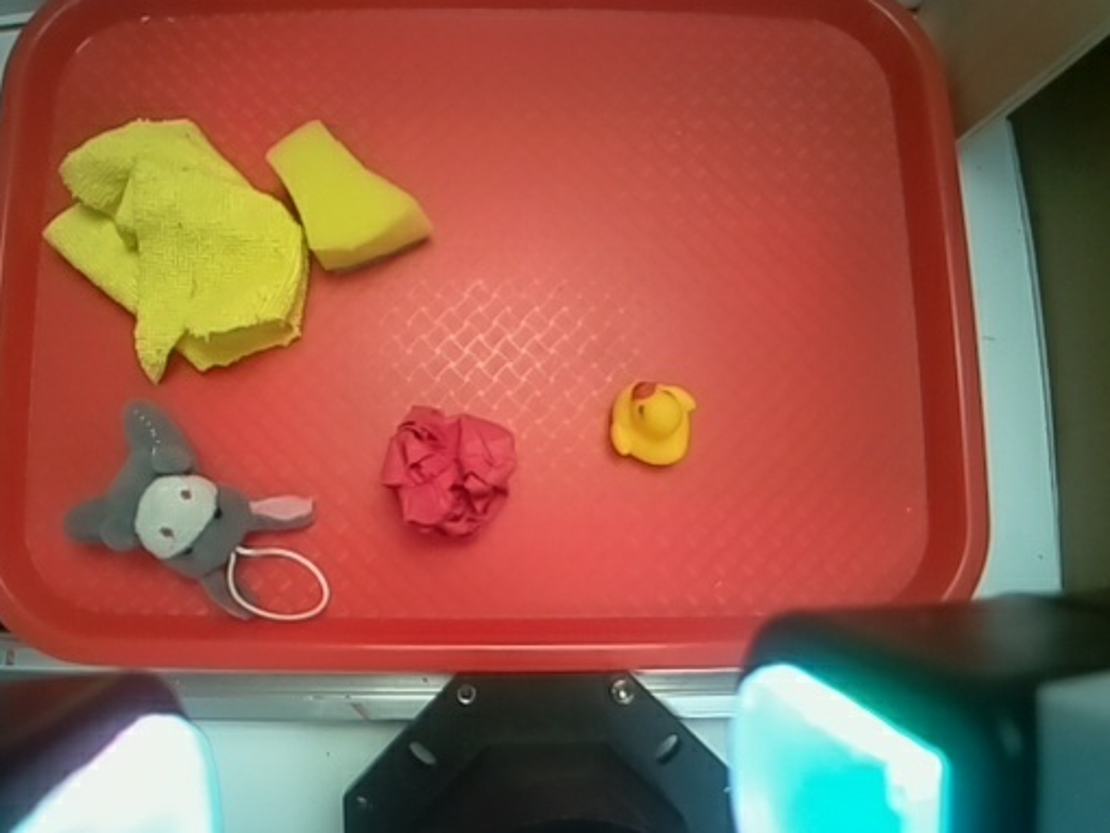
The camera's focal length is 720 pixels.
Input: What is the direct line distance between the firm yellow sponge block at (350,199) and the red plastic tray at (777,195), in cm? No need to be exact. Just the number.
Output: 18
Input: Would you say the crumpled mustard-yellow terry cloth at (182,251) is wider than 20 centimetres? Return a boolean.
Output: false
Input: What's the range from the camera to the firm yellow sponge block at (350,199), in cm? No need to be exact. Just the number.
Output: 27
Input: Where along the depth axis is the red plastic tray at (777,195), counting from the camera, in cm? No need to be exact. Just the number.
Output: 30
